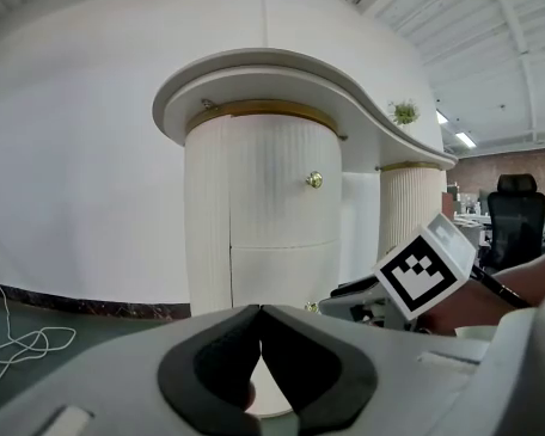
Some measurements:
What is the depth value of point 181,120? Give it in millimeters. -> About 323 millimeters
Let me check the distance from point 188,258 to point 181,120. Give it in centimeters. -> About 29.7 centimeters
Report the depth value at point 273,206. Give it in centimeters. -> About 28.5 centimeters
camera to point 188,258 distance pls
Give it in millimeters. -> About 356 millimeters
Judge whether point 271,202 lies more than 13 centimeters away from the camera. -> Yes
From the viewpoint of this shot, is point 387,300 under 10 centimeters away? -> No
